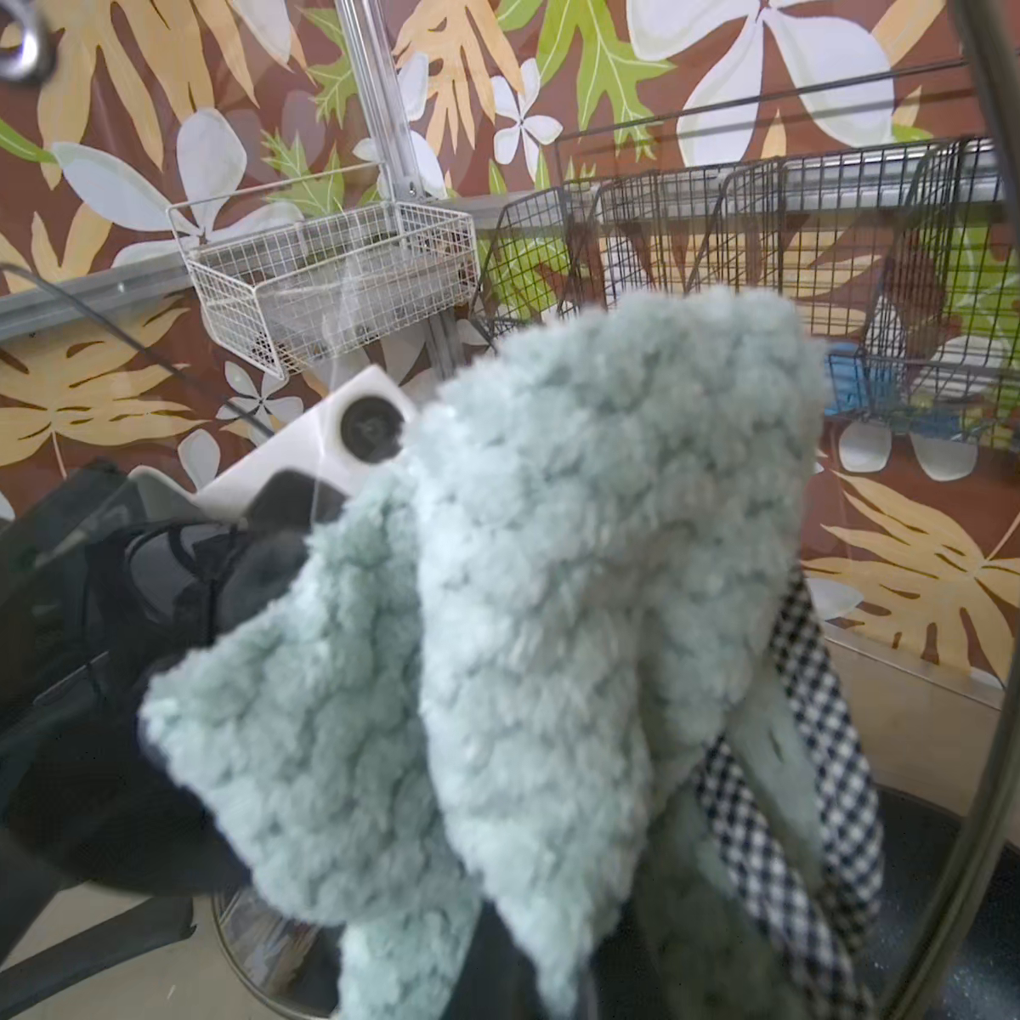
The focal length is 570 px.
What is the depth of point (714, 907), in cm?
7.6
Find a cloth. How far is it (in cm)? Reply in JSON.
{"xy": [436, 738], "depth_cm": 6.9}
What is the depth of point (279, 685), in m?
0.069
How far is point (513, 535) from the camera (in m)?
0.064
